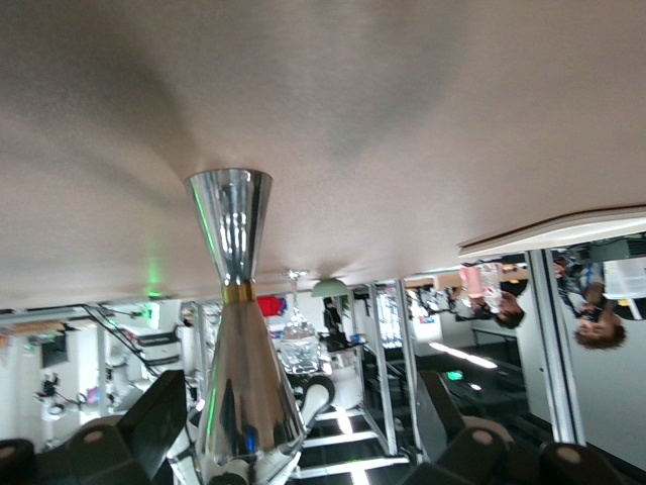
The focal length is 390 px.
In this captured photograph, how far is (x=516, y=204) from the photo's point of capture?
31.7 cm

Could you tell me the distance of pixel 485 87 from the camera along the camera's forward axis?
0.119 metres

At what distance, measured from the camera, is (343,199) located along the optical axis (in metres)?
0.237

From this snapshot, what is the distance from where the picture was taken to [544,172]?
227 millimetres

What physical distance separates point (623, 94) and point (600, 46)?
0.141 feet

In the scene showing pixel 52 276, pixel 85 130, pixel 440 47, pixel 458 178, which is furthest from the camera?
pixel 52 276

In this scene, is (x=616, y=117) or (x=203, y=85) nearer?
(x=203, y=85)

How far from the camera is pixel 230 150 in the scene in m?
0.144

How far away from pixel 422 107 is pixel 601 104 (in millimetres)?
69

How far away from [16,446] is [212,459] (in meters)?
0.065

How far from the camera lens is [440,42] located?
0.095 meters

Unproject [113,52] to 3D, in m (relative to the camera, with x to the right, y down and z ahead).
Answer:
(-0.047, -0.043, 0.086)

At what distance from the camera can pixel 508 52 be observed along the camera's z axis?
101mm

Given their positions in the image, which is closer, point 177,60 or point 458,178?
point 177,60

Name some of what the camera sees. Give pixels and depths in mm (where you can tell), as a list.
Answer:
- jigger [237, 333]: 164 mm
- wine glass [297, 345]

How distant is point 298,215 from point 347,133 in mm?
131

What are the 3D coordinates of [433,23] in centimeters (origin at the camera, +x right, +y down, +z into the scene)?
(2.4, -5.0, 8.7)

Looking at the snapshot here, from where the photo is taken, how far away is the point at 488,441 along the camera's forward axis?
0.338 feet
